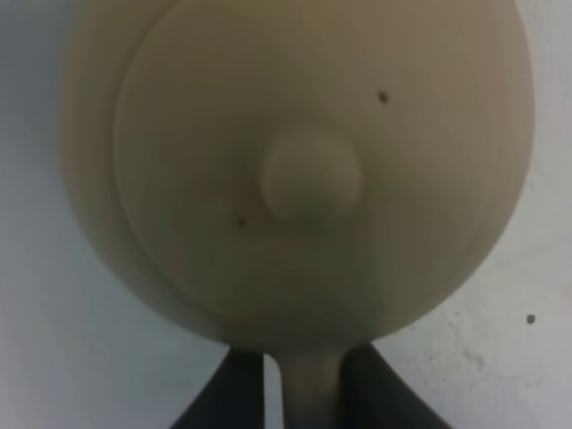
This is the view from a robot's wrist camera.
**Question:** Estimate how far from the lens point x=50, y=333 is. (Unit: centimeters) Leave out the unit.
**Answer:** 17.5

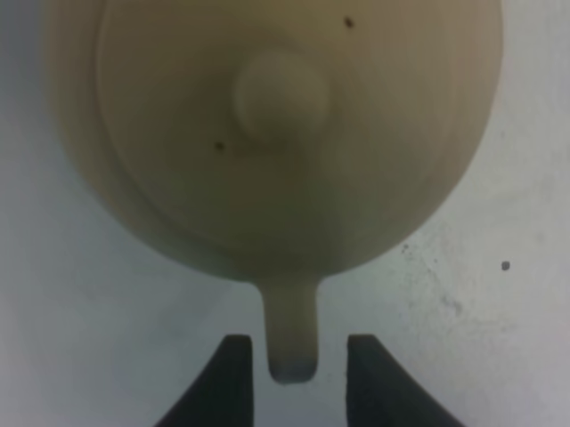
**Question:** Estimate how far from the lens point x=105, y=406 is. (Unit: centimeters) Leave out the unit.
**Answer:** 19.9

